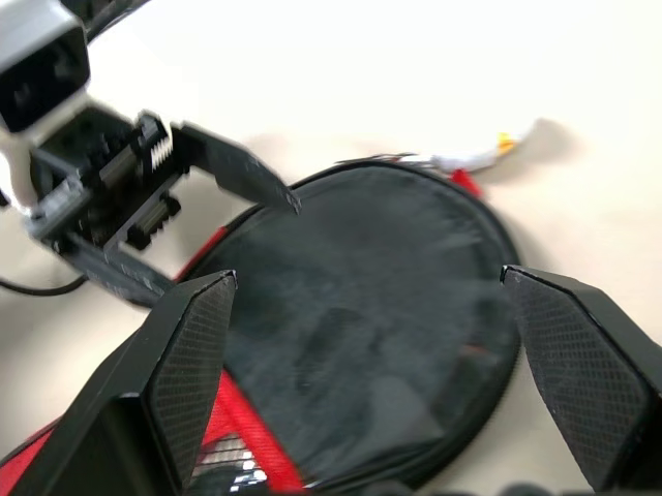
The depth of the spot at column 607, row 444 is 65 mm.
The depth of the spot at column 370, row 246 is 214 mm.
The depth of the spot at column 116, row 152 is 176 mm.
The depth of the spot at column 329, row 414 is 170 mm.
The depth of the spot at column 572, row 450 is 75 mm.
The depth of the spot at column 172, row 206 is 215 mm.
